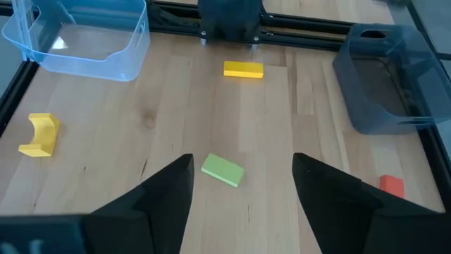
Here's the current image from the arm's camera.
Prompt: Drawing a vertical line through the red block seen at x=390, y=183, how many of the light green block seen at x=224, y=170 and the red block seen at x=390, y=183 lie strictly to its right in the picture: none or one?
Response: none

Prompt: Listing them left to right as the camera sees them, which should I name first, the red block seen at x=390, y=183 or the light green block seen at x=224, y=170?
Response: the light green block

